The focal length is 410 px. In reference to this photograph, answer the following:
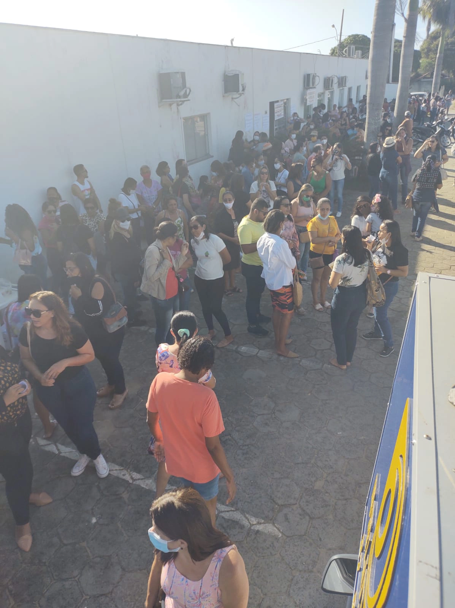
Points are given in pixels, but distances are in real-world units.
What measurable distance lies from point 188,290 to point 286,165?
22.5 feet

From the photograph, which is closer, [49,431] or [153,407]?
[153,407]

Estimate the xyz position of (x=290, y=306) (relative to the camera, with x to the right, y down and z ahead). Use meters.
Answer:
(0.72, 0.02, 4.63)

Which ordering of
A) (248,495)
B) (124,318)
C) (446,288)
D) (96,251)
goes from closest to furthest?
(446,288) < (248,495) < (124,318) < (96,251)

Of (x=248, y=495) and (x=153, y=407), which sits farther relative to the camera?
(x=248, y=495)

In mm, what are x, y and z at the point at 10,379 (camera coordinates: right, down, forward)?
(-1437, 498, 2689)

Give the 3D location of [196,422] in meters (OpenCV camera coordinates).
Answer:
(-0.18, 0.67, 2.30)

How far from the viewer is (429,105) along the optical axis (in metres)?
26.4

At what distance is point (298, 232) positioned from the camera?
20.5 ft

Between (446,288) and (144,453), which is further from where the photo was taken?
(144,453)

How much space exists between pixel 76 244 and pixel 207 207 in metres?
2.82

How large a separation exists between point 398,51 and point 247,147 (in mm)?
48314

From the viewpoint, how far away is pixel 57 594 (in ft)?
8.82

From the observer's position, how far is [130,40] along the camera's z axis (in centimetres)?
802

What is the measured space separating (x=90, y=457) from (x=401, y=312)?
179 inches

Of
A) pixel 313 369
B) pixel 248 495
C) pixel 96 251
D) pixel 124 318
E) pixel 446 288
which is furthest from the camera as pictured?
pixel 96 251

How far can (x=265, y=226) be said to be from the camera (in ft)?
14.4

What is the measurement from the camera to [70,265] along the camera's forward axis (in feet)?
12.4

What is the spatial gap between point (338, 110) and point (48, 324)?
73.6 ft

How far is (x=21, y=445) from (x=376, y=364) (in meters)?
3.77

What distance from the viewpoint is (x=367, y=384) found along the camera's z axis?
14.7ft

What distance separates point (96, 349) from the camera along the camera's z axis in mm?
3963

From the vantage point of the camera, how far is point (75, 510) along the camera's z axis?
3258mm
